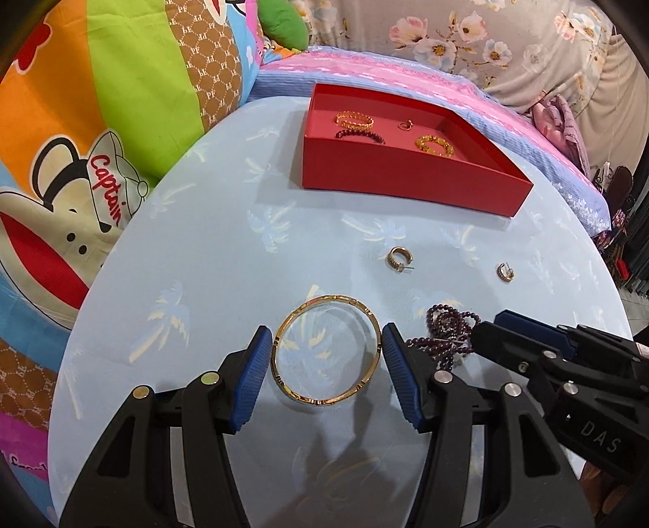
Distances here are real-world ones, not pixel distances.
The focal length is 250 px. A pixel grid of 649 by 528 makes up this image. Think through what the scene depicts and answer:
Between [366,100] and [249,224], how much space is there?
30.9 cm

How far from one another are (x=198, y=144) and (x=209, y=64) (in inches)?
5.50

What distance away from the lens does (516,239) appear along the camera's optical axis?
0.681ft

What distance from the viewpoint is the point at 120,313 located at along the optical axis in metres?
0.121

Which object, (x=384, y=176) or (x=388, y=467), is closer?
(x=388, y=467)

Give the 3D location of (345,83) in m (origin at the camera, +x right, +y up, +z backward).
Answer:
(0.044, 0.381, -0.425)

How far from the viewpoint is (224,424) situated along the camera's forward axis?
0.204 ft

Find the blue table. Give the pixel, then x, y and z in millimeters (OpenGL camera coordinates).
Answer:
(203, 252), at (-84, 8, -158)

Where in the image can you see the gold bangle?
(328, 350)

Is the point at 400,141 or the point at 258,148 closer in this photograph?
the point at 258,148

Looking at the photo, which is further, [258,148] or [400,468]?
[258,148]

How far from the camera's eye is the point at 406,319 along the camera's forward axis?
14.5 cm

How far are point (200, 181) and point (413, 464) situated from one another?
0.269m

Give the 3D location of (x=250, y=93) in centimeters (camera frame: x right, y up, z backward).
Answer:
(-16.4, 37.7, -44.2)

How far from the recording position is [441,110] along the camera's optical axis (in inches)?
13.29

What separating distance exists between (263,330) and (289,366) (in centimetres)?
2.6

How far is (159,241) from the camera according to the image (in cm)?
15.9

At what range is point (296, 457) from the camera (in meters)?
0.092

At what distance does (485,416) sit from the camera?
60mm
